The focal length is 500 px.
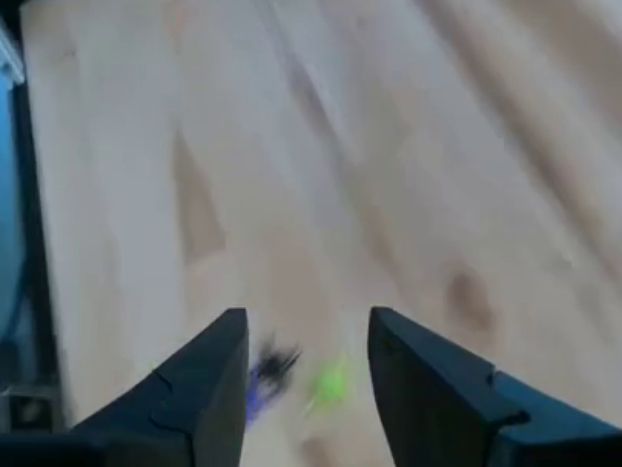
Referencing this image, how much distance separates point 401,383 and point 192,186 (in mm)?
288

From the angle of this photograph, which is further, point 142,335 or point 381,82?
point 381,82

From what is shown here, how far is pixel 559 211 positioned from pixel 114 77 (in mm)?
350

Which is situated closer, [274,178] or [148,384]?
[148,384]

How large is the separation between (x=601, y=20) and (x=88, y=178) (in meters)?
0.37

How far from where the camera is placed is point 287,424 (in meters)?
0.27

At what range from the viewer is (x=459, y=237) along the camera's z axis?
293 millimetres

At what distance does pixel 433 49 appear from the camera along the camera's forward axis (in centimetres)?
34.7

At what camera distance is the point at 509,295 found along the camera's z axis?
275 millimetres

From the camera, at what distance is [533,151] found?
0.994 ft

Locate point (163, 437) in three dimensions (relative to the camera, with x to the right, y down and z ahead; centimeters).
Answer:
(-1.6, 2.2, 5.3)

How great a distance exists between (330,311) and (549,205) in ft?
0.44

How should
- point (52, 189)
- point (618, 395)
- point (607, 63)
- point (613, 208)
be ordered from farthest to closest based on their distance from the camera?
point (52, 189)
point (607, 63)
point (613, 208)
point (618, 395)

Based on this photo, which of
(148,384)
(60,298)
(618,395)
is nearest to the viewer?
(148,384)

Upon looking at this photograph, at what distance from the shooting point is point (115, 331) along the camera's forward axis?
320mm

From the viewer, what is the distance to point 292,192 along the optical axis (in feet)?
1.08

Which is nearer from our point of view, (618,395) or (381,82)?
(618,395)

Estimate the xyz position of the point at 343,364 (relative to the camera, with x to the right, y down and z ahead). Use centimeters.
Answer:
(1.7, 7.3, 28.0)

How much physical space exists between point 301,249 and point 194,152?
0.12 metres

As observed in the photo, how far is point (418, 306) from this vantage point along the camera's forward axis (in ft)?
0.93

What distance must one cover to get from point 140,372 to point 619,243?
281 millimetres

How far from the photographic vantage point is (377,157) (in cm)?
32.6

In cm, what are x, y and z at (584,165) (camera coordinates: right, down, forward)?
(15.2, -3.8, 29.3)
